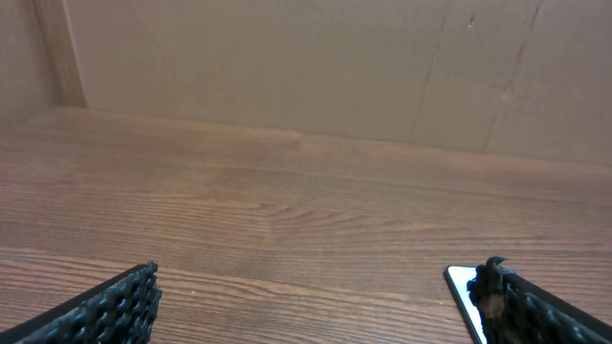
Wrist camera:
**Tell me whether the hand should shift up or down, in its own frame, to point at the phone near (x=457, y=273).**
down

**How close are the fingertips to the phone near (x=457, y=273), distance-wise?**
282 mm

